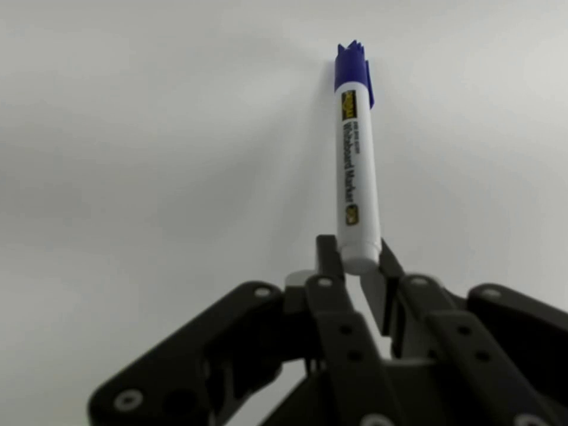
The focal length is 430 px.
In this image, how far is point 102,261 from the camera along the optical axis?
9.09 inches

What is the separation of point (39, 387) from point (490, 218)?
0.27 metres

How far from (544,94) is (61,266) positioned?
0.29 meters

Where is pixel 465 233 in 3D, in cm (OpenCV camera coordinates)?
(10.6, 1.2, 25.6)

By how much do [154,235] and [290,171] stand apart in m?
0.08

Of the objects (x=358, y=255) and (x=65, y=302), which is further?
(x=65, y=302)

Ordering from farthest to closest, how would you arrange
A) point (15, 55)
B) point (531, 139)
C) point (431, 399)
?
point (531, 139) → point (15, 55) → point (431, 399)

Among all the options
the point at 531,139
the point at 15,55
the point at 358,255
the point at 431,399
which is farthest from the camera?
the point at 531,139

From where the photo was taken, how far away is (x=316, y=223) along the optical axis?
243mm

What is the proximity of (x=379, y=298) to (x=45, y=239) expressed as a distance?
0.582 feet

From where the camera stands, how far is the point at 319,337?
0.317ft

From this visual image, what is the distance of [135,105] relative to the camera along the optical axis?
225mm

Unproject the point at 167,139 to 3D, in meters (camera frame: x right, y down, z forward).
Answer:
(-0.062, -0.039, 0.229)

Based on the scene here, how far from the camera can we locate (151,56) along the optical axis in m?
0.22

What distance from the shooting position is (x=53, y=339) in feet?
0.76

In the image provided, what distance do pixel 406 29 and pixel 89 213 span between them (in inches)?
7.75

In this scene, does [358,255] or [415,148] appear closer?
[358,255]

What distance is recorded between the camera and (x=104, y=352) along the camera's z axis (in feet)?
0.77

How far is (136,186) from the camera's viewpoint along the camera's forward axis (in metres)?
0.23

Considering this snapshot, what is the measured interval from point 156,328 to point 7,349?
0.08 metres

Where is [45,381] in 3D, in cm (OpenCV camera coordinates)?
(-13.0, 9.2, 23.3)

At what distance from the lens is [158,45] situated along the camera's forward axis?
0.732 feet

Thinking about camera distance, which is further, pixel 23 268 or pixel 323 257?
pixel 23 268
